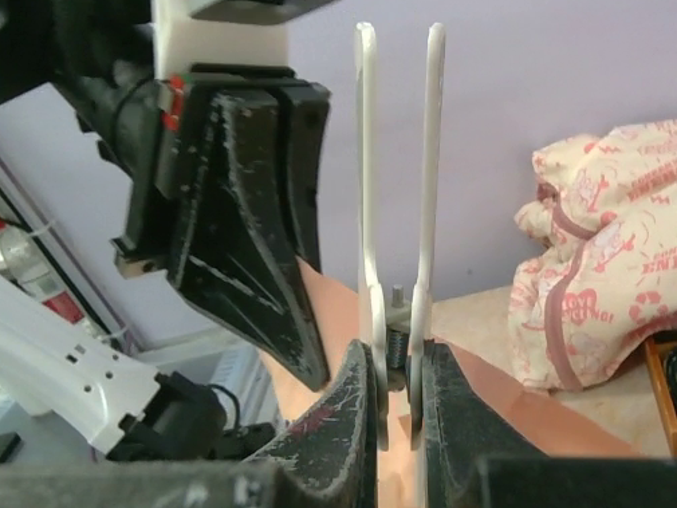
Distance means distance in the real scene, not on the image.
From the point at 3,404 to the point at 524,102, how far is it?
2.728 ft

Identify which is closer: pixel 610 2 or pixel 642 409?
pixel 642 409

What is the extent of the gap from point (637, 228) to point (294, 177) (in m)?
0.342

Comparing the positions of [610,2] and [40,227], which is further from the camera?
[40,227]

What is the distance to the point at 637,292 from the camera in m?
0.426

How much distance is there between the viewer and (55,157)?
753mm

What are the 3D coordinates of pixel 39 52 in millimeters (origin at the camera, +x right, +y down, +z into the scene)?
(-140, -95, 302)

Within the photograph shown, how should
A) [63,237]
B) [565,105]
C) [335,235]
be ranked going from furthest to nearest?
[63,237]
[335,235]
[565,105]

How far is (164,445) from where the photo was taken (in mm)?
480

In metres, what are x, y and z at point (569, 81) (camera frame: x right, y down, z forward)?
(0.248, -0.187, 0.599)

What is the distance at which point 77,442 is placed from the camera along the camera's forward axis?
2.471ft

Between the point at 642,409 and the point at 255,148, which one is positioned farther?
the point at 642,409

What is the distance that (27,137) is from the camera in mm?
744

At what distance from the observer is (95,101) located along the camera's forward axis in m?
0.278

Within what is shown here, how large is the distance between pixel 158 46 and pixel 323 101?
64mm

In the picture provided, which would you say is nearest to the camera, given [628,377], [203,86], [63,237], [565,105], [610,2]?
[203,86]

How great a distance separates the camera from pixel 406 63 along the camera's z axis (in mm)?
621

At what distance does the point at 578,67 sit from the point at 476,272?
0.282 meters

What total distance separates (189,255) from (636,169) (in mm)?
446

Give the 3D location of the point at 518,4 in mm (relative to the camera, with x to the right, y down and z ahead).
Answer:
(181, -251, 569)

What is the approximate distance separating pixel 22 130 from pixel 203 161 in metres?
0.602

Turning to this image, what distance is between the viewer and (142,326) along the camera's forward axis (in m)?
0.882

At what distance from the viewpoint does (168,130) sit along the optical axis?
0.752 ft
